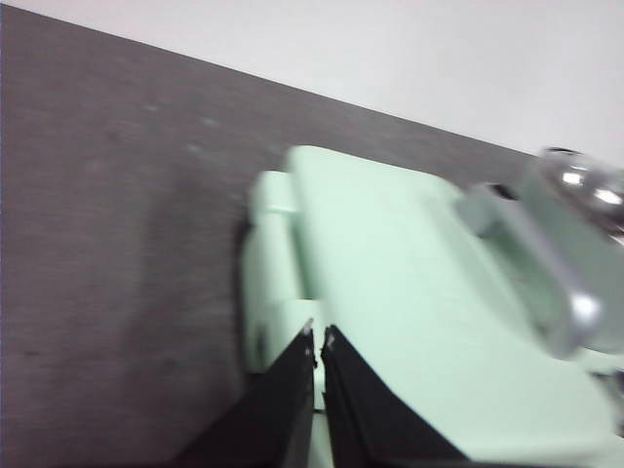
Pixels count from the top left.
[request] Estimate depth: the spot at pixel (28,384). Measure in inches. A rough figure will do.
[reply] I'd estimate 9 inches.
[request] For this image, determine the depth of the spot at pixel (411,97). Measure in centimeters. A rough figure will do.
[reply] 76 centimeters.
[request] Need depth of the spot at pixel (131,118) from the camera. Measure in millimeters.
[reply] About 459 millimeters from the camera.
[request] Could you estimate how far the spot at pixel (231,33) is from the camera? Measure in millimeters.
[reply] 640 millimeters from the camera.
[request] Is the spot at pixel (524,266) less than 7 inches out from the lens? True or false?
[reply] False
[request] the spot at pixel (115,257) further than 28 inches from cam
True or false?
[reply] False
